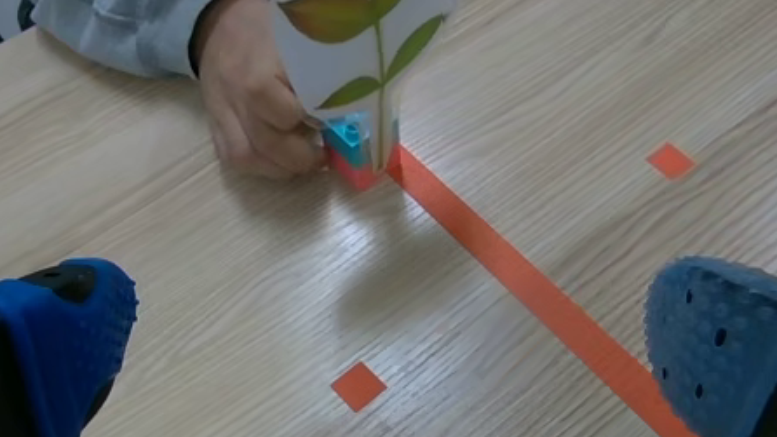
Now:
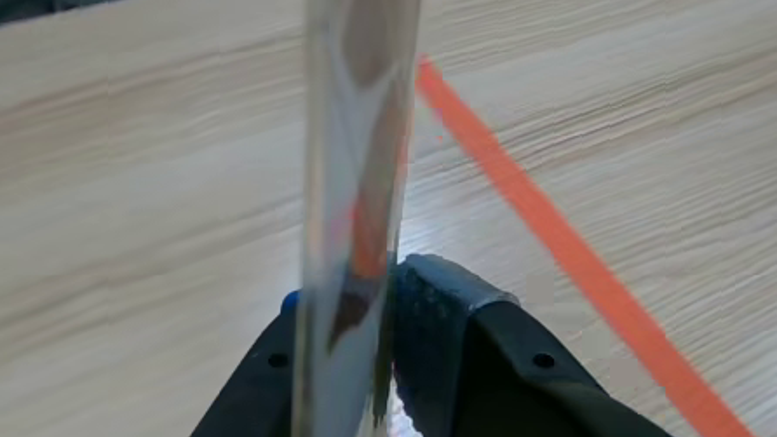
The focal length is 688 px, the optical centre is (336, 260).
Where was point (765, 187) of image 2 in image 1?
[557, 63]
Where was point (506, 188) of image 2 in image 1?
hidden
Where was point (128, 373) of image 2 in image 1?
hidden
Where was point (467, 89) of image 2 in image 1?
hidden
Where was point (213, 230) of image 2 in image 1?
[111, 207]
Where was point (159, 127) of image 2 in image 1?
[60, 136]
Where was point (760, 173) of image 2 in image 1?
[553, 52]
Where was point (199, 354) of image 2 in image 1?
hidden
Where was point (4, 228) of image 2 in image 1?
out of view
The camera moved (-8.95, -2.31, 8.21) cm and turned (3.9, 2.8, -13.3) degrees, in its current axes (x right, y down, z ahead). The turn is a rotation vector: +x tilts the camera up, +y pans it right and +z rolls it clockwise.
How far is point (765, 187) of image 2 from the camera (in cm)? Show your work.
Match in image 1: (557, 63)
Lens distortion: small
Corrected for the turn = (557, 63) rotated by (-3.9, -2.8, 13.3) degrees = (551, 165)
Shift in x = 551 − 765 = -214 px
Pixels from centre = 551 − 336 = 215 px
Depth = (focal length × move right − pixels from centre × move ahead) / shift = (688 × (-8.95) − 215 × 8.21) / (-214) = (-6157.6 − 1765.15) / (-214) = -7922.75 / (-214) = 37.0 cm
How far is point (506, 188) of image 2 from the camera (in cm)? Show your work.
Match in image 1: hidden, so can't triangulate
Depth ≈ 35.5 cm
